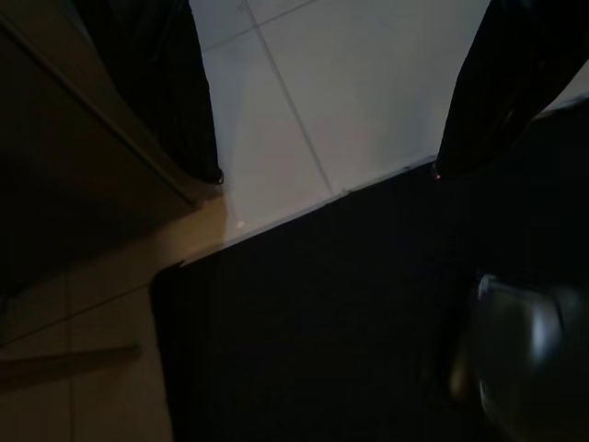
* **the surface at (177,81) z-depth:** 0.072 meters
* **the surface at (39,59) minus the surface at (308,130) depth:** -0.371 meters
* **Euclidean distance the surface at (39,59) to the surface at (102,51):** 0.323 meters
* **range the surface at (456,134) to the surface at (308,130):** 0.607 meters
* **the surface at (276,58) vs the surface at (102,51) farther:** the surface at (276,58)
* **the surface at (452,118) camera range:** 0.095 meters
